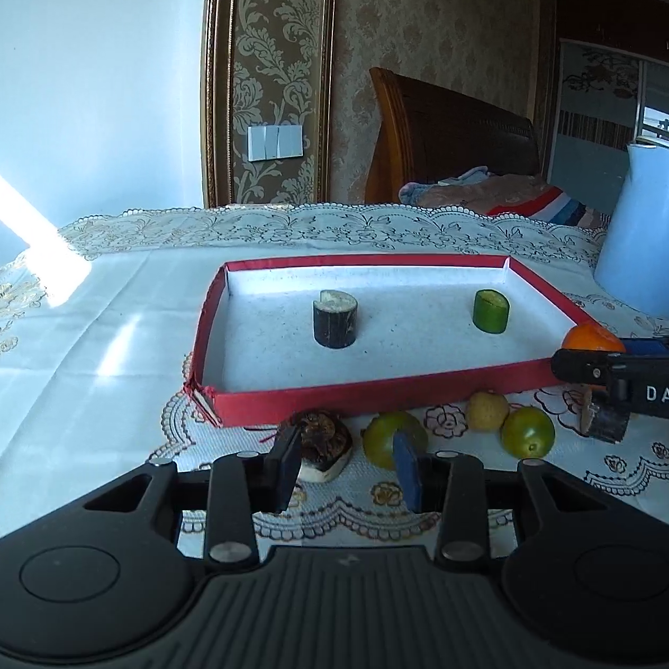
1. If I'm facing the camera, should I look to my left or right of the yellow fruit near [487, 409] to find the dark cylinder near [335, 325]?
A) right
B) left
A
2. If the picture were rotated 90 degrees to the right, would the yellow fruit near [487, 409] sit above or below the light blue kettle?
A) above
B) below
A
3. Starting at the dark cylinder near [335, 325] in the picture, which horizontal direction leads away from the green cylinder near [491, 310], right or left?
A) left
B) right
A
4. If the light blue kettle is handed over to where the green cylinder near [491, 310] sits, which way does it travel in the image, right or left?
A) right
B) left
B
